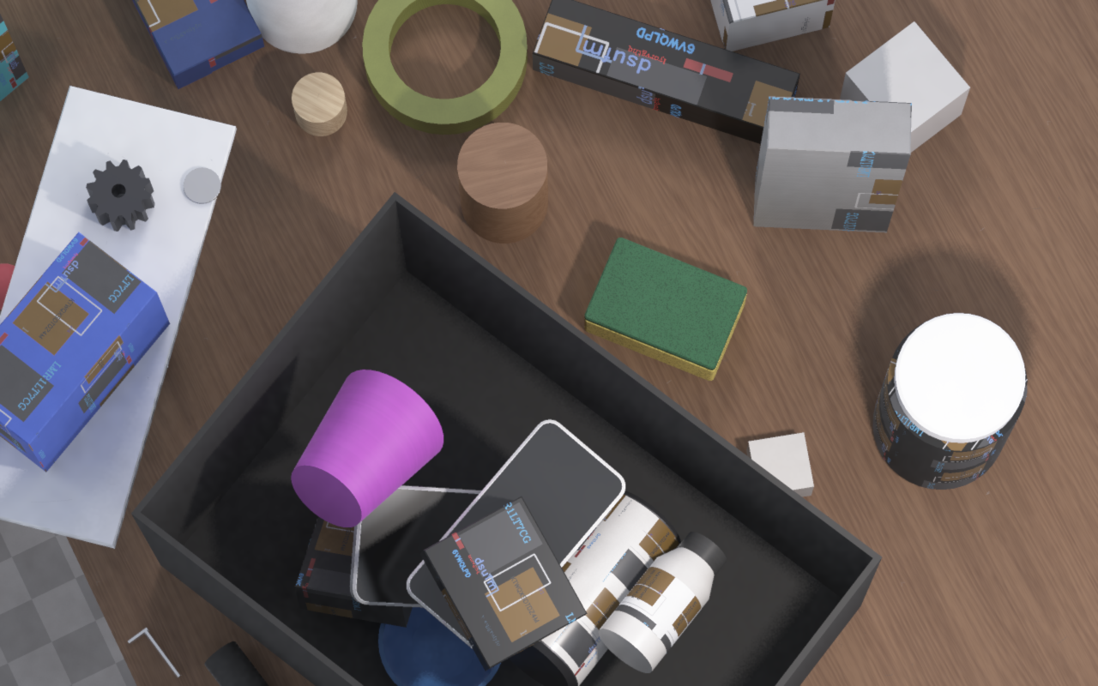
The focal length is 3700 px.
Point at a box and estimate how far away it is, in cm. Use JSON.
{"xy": [503, 583], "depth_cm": 228.4}
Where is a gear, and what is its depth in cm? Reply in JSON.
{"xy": [116, 186], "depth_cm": 236.1}
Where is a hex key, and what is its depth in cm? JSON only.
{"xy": [157, 647], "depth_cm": 241.5}
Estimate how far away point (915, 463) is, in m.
2.383
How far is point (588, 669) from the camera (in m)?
2.333
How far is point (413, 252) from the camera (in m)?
2.413
